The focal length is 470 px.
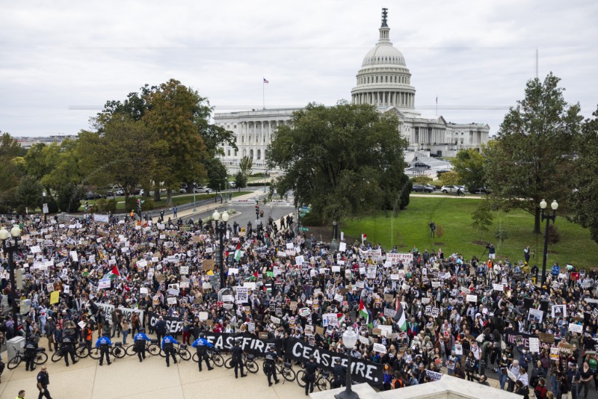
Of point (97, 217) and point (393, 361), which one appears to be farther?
point (97, 217)

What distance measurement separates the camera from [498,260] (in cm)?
3195

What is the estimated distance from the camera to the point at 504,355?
1516 centimetres

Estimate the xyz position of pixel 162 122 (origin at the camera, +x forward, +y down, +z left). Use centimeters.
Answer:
(5653, -938, 1654)

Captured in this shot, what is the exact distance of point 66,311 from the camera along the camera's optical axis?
1955 centimetres

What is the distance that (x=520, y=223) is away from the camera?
43938 millimetres

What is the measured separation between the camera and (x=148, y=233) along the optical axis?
119ft

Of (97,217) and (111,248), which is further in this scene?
(97,217)

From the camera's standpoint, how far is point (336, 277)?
24.3 m

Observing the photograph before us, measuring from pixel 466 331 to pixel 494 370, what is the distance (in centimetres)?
162

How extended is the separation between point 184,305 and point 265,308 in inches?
141

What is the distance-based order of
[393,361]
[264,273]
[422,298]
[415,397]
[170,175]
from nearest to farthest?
1. [415,397]
2. [393,361]
3. [422,298]
4. [264,273]
5. [170,175]

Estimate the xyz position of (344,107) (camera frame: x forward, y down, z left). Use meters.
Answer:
(38.09, -7.48, -3.70)

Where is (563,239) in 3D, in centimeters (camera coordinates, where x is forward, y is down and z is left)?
(3666, 314, -2078)

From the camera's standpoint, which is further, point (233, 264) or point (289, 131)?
point (289, 131)

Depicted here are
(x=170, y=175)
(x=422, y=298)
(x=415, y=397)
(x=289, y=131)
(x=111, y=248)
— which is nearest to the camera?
(x=415, y=397)

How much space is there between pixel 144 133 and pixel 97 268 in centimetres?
2997

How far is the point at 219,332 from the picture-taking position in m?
17.7

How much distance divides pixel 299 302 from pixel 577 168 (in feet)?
81.4

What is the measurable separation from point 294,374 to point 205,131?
56974mm

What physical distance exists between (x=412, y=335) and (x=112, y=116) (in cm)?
4937

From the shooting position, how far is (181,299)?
2152 centimetres

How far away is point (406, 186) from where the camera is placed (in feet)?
179
